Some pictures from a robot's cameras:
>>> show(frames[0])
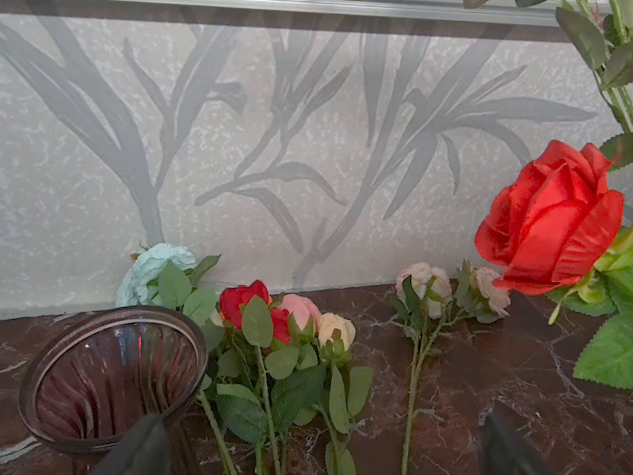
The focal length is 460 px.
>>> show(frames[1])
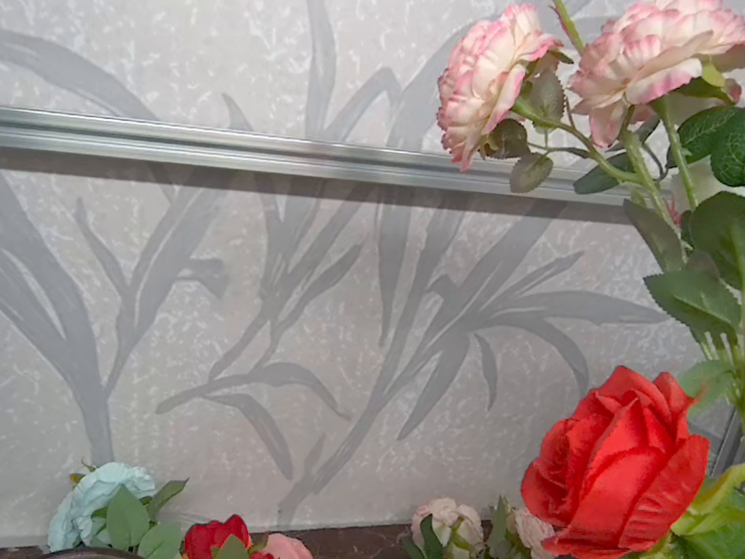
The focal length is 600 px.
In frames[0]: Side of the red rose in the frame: right.
